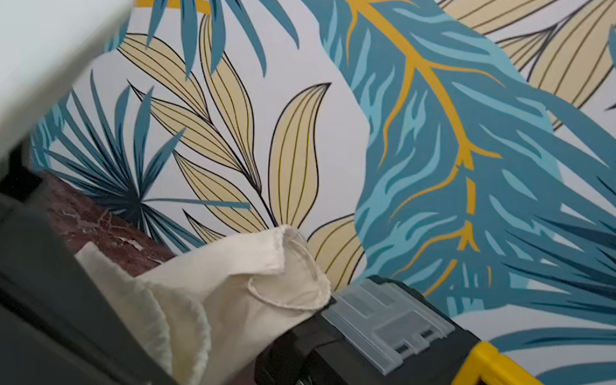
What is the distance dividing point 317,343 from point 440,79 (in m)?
0.316

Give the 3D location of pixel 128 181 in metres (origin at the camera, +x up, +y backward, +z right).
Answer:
(0.018, -0.742, -0.328)

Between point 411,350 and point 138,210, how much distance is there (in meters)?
0.531

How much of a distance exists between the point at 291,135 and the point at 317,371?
31.9 centimetres

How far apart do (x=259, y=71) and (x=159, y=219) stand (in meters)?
0.306

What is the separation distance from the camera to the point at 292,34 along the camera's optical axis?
0.583 metres

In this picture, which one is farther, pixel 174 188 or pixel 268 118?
pixel 174 188

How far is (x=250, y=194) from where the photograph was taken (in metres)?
0.658

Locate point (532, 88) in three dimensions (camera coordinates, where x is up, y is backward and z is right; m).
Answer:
(0.097, -0.512, 0.228)

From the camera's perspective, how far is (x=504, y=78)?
1.698 feet

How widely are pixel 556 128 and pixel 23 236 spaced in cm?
53.2

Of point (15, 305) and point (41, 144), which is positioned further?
point (41, 144)

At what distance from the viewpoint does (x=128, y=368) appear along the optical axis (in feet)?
0.333

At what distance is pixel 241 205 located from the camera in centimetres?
66.9

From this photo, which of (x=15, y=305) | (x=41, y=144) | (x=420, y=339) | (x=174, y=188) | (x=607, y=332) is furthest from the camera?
(x=41, y=144)

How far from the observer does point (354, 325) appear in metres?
0.423

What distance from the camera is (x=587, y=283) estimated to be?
534mm

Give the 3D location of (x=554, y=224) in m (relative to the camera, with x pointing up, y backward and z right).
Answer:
(-0.037, -0.532, 0.266)

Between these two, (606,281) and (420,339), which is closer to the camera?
(420,339)

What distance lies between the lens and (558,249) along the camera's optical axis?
0.536 meters

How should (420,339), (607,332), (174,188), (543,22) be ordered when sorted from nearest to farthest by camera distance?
(420,339) < (543,22) < (607,332) < (174,188)

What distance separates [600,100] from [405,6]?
21.5cm

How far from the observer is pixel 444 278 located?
0.586 metres
